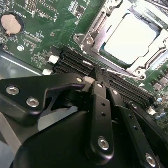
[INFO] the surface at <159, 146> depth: 8.9 centimeters
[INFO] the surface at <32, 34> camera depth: 15.5 centimeters
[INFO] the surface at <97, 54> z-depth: 15.7 centimeters
